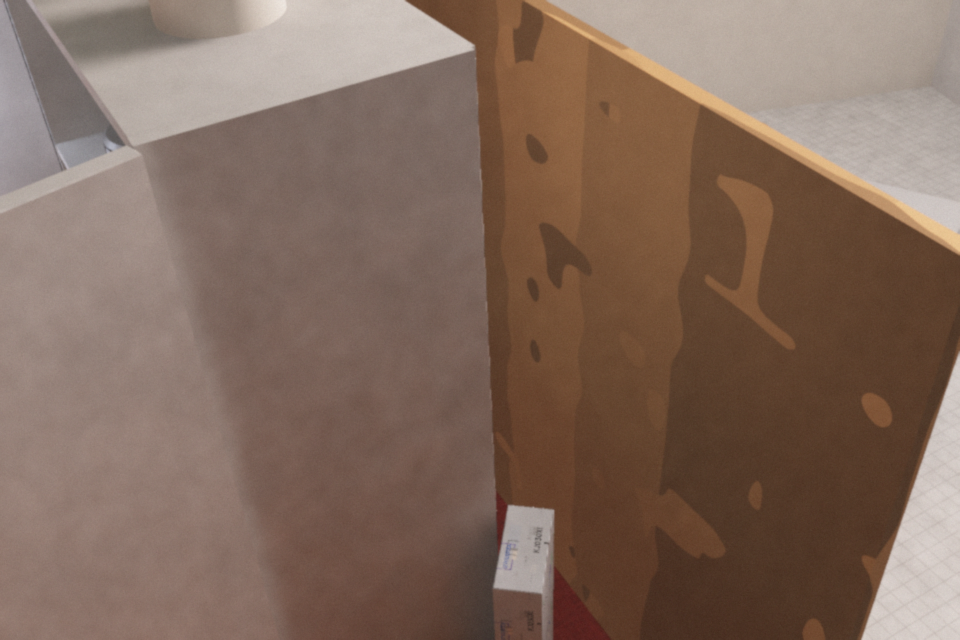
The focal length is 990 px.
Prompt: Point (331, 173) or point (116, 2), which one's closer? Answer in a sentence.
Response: Of point (116, 2) and point (331, 173), nearest the camera position is point (331, 173).

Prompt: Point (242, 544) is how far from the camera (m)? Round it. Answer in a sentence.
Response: Measured from the camera, point (242, 544) is 0.67m away.

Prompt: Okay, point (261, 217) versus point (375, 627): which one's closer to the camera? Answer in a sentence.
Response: Point (261, 217) and point (375, 627) differ in depth, and the closer of them is point (261, 217).

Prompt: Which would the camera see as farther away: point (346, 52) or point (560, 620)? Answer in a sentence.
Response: Of point (346, 52) and point (560, 620), the one farther from the camera is point (560, 620).

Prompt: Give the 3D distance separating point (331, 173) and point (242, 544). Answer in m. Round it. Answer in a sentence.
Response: The actual distance between point (331, 173) and point (242, 544) is close to 0.27m.

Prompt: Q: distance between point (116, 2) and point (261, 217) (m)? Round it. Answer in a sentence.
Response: The 3D distance between point (116, 2) and point (261, 217) comes to 0.22m.

